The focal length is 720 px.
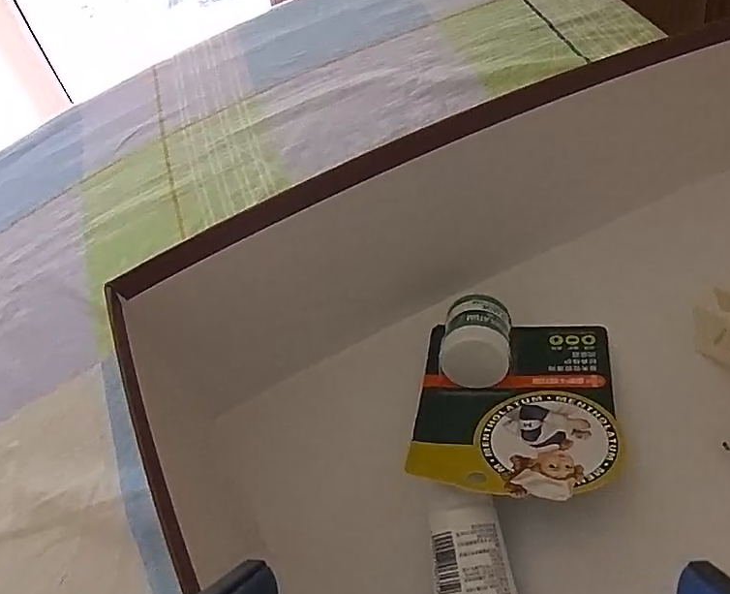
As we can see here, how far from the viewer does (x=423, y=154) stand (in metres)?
0.30

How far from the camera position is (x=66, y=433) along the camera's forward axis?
0.39m

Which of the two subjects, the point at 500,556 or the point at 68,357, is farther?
the point at 68,357

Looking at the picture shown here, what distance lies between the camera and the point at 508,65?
1.607 ft

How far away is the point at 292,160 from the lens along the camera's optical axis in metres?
0.48

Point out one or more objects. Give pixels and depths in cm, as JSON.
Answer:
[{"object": "brown-rimmed cardboard box", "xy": [319, 186], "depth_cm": 29.4}, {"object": "white lid", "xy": [476, 353], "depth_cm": 32.2}, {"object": "green blister card", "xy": [528, 423], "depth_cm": 30.9}]

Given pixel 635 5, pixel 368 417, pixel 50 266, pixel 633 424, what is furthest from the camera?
pixel 635 5

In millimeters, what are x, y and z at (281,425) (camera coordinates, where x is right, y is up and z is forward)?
(-43, -64, 359)

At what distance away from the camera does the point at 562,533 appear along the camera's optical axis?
29.6 centimetres

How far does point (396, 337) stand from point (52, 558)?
0.731 feet

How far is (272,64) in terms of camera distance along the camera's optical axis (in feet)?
1.80

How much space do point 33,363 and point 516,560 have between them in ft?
1.05

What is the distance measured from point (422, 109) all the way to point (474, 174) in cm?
17.5

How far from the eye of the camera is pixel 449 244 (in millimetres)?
350

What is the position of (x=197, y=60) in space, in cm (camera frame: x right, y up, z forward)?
(-14.4, 20.1, 58.0)

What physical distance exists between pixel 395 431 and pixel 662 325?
14.5cm

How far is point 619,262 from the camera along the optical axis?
0.37 m

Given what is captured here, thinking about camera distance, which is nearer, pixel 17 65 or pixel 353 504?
pixel 353 504
